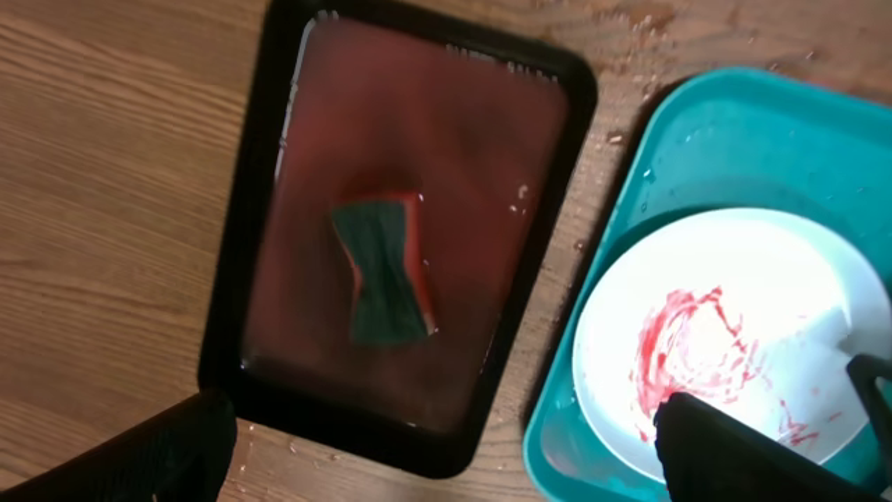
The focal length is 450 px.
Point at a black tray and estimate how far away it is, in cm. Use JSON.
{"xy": [367, 434], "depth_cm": 31.9}
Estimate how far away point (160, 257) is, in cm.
32.1
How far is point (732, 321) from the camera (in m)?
0.292
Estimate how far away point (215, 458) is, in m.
0.089
